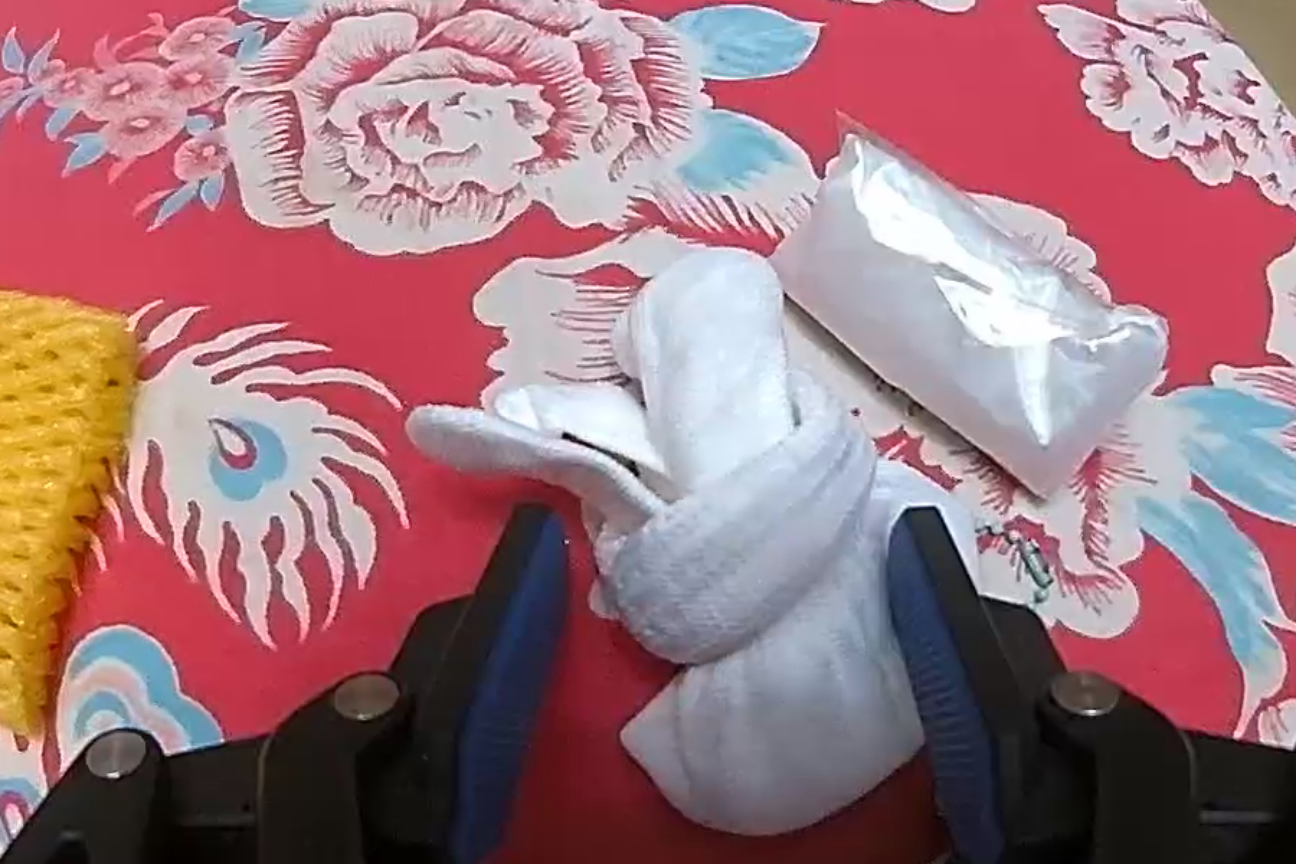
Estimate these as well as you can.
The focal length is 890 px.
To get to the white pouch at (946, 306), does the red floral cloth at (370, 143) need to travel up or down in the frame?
down

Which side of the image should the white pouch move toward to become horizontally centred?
left

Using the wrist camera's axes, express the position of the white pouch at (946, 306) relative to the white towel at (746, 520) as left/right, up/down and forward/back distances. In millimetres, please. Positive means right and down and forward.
(+34, -27, +36)

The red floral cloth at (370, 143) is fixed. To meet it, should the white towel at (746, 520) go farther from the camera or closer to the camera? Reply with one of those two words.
farther

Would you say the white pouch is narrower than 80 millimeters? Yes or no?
yes

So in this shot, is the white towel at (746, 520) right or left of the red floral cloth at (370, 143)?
right

